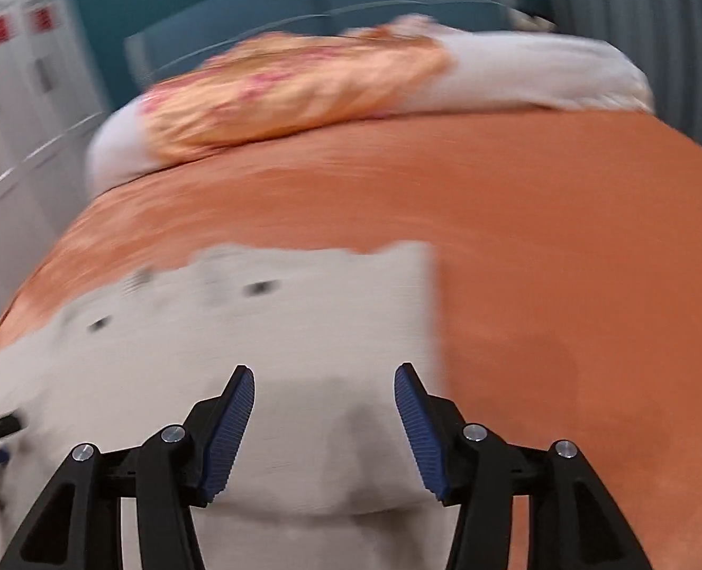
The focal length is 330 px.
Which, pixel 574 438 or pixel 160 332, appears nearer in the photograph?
pixel 574 438

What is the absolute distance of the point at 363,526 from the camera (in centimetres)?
12.8

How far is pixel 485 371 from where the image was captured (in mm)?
195

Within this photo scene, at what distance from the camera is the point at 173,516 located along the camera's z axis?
45 millimetres

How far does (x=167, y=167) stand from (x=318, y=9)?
3.521ft

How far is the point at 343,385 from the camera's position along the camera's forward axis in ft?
0.63

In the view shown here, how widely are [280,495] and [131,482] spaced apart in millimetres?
112

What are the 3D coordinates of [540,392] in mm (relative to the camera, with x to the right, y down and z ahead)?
(122, 67, 174)

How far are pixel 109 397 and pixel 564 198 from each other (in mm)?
514

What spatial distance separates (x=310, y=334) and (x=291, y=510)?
4.78 inches

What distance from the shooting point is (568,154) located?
395 millimetres

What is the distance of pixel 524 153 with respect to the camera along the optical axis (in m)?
0.41

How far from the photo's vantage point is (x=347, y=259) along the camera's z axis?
275 mm

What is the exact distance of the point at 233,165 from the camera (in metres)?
0.58

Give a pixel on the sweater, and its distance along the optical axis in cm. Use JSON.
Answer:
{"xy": [269, 323], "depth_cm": 24.3}

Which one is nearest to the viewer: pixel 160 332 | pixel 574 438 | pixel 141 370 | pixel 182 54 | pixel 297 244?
pixel 574 438

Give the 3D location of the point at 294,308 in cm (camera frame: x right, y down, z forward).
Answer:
(-4.4, 1.8, 24.9)

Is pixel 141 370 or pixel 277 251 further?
pixel 277 251
